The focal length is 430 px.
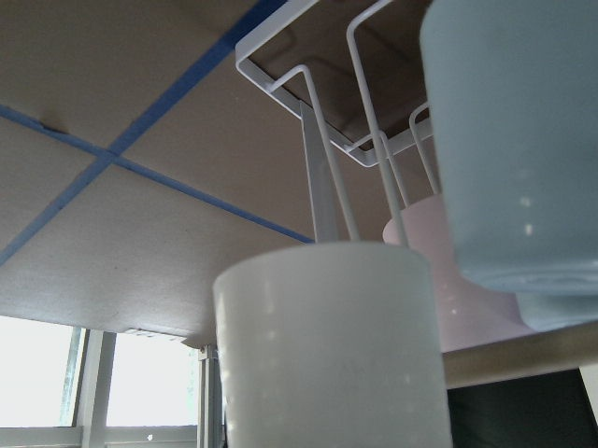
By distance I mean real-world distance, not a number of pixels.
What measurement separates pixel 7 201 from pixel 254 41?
248 mm

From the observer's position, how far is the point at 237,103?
26.3cm

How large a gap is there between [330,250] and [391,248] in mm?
17

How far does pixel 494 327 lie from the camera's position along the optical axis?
0.657 ft

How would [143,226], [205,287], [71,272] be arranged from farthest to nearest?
[205,287], [71,272], [143,226]

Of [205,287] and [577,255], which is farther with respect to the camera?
[205,287]

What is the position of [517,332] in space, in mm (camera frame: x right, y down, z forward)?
(98, 50, 195)

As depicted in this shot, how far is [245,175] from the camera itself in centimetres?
33.2

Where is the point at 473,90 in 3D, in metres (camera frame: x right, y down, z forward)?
(0.046, -0.035, 0.115)

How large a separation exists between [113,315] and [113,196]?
0.321m

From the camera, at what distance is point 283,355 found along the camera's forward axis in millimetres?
99

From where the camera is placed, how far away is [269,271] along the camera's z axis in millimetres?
106

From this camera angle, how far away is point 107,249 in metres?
0.423

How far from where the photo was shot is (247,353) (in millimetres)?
105

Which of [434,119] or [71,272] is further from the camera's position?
[71,272]

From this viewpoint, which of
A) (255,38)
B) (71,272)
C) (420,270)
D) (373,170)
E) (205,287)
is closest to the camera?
(420,270)

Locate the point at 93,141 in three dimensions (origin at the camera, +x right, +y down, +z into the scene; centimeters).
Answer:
(-13.6, -5.4, 28.5)

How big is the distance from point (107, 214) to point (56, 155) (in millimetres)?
81

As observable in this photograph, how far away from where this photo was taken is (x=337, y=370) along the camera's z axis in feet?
0.314

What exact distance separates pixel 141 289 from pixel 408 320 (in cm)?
47.3

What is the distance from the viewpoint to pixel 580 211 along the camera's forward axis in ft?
0.314

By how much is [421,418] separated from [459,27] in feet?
0.340

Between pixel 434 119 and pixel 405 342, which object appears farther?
pixel 434 119
